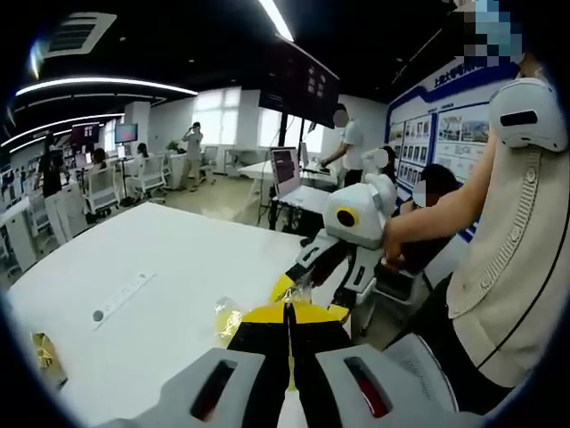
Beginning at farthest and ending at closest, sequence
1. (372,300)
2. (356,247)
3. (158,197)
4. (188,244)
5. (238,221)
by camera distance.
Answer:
(158,197), (238,221), (372,300), (188,244), (356,247)

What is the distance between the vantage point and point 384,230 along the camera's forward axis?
0.672ft

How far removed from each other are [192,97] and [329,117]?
559.1cm

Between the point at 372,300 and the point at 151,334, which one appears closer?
the point at 151,334

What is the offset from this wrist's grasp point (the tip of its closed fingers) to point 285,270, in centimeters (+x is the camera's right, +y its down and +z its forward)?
(-0.9, 13.0, 46.4)

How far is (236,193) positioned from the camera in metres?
3.887

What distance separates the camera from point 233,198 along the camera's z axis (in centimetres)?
360.0

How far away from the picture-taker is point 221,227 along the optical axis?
2.636 ft

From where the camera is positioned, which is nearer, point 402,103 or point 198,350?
point 198,350

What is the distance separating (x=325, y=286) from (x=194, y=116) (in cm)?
596.4

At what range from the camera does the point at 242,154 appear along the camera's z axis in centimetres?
474.0

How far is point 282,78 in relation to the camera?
2.072ft

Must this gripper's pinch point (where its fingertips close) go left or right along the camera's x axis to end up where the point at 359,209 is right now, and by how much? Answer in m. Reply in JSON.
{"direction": "right", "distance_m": 0.079}

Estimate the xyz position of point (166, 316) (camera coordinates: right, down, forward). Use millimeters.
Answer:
(-297, 250, 338)

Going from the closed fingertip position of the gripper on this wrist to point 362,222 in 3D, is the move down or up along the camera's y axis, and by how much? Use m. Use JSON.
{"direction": "up", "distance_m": 0.041}

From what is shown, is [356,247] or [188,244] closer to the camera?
[356,247]

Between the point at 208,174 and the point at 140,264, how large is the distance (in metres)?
4.387

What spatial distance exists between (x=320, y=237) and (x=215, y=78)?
5470mm

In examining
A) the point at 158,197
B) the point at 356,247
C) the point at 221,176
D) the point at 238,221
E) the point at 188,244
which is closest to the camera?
the point at 356,247

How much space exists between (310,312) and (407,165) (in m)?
3.341

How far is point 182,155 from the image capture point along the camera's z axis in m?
3.555

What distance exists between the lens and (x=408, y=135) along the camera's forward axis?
2.564m

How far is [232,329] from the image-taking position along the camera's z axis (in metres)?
0.322

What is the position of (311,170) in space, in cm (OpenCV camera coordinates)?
(20.9, -40.8, 173.3)

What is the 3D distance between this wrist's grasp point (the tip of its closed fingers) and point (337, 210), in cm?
11.6

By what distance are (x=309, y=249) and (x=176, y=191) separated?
434.7cm

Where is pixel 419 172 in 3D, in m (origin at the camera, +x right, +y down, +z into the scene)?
(1.868, -0.595, 2.173)
